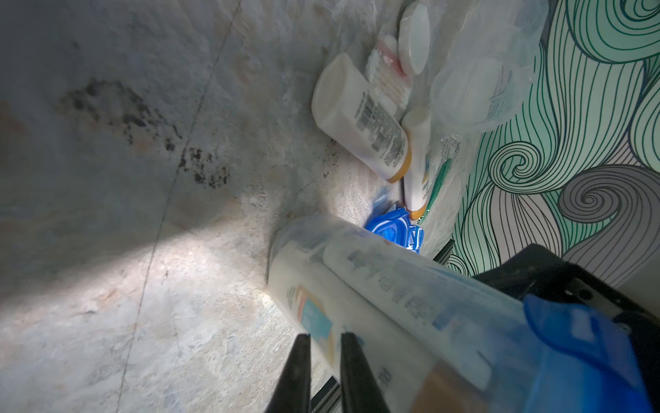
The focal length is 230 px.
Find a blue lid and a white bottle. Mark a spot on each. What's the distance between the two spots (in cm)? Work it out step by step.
Blue lid: at (393, 225), depth ≈ 25.4 cm
White bottle: at (351, 116), depth ≈ 13.3 cm
Offset across the image ≈ 8.9 cm
Depth offset = 25.4 − 13.3 = 12.1 cm
Straight-line distance = √(offset across the image² + depth offset²) = √(8.9² + 12.1²) = 15.0 cm
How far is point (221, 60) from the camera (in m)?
0.098
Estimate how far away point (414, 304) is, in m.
0.093
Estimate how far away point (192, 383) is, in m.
0.137
